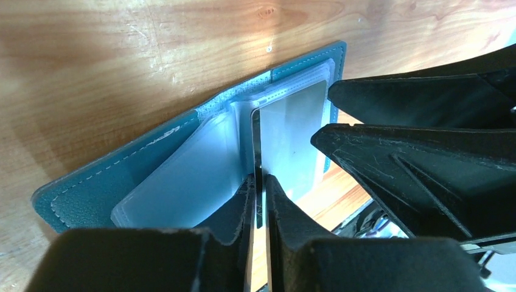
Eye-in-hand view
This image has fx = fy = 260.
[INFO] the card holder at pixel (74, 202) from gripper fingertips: 8.7 centimetres
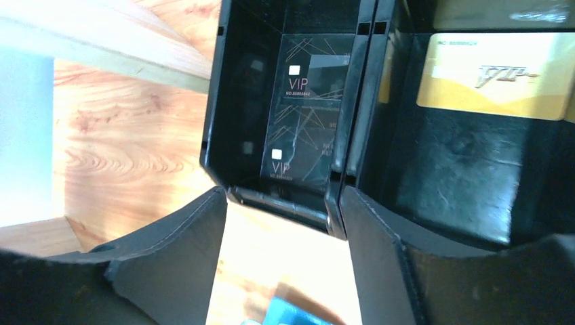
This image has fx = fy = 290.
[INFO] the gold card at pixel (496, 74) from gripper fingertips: 18.1 centimetres
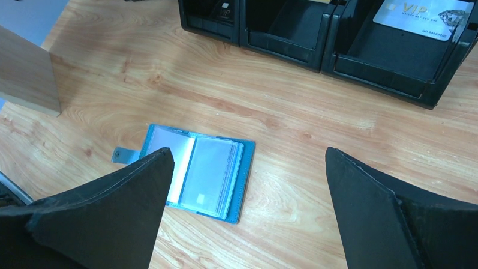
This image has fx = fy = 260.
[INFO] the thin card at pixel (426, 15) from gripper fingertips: 30.3 centimetres
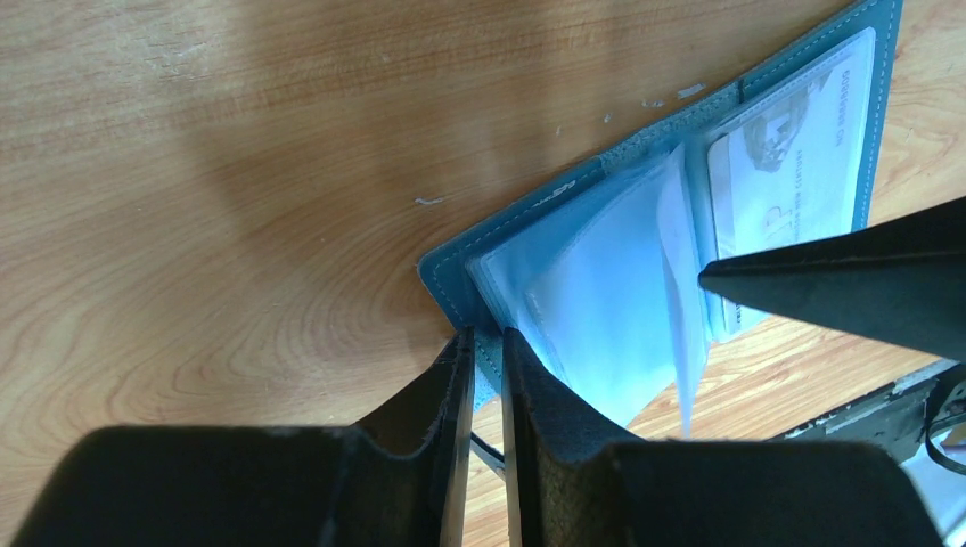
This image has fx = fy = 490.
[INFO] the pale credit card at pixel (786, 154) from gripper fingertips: 10.6 centimetres
